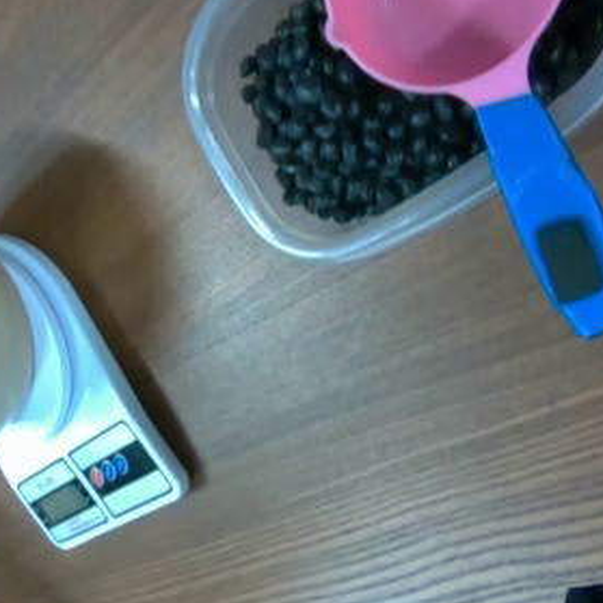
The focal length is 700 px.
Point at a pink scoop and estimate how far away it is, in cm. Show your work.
Pixel: (441, 29)
Endpoints: (329, 38), (537, 38)
Apparent size = 537 − 329 = 208 px
Real size ≈ 6.4 cm
Depth = focal length × real size / apparent size = 700 × 6.4 / 208 = 21.5 cm
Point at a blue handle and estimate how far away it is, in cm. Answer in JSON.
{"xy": [552, 197], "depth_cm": 21.9}
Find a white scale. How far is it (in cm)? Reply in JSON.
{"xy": [96, 472], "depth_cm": 47.0}
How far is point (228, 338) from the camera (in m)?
0.40
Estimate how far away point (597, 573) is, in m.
0.33
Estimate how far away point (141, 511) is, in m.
0.46
